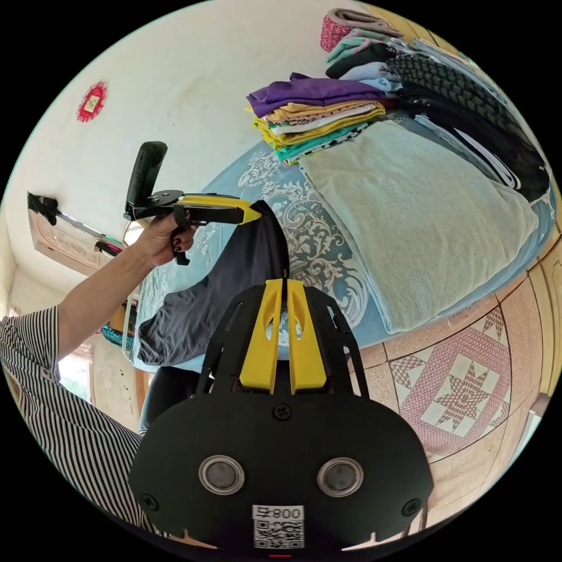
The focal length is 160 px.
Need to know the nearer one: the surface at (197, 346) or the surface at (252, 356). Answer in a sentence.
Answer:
The surface at (252, 356) is the nearer one.
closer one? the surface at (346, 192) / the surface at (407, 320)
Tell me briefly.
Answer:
The surface at (407, 320), it seems.
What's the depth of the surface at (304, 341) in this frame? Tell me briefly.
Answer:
Roughly 0.075m from the viewpoint.
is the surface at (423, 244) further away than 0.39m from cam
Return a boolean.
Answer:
False
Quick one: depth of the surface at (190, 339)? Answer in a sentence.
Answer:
The camera is 0.423m from the surface at (190, 339).
